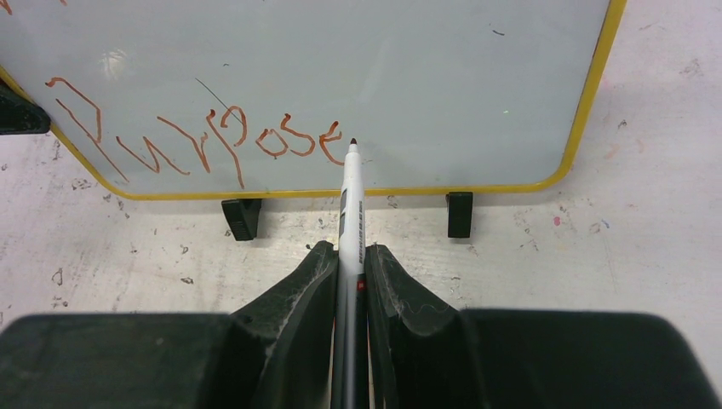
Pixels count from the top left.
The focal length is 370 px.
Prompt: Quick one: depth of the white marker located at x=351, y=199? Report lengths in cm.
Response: ~14.9 cm

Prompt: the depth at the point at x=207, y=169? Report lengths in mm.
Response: ~235 mm

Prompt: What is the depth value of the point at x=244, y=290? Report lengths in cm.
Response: ~25.3 cm

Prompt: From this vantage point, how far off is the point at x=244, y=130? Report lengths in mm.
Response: ~207 mm

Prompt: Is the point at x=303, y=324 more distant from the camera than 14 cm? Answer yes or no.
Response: no

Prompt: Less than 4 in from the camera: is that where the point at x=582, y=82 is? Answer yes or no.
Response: no

